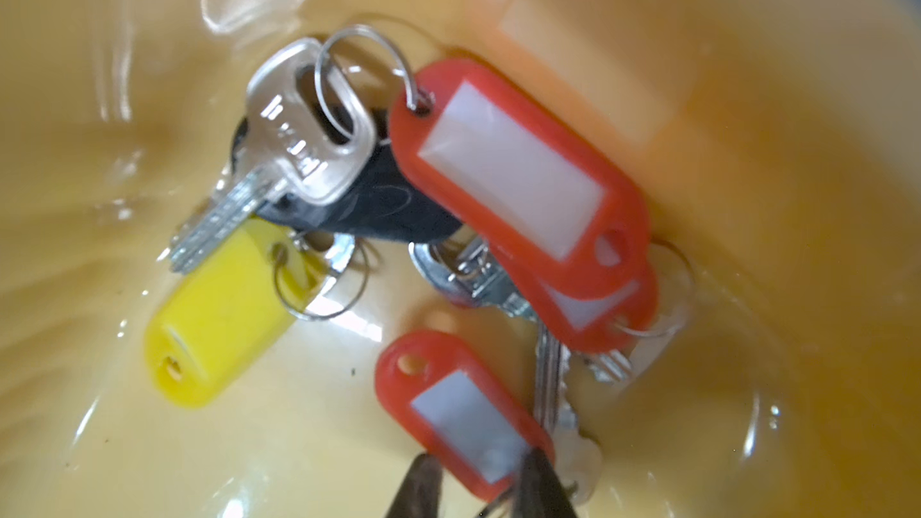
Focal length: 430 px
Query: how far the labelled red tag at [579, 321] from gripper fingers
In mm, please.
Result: 40
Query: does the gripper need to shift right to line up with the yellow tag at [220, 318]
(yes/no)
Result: no
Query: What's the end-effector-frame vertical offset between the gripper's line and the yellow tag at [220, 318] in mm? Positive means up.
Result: 29
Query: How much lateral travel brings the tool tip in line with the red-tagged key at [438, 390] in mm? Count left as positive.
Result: 9
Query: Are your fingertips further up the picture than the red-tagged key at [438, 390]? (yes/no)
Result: no
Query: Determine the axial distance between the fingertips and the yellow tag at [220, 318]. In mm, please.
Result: 9
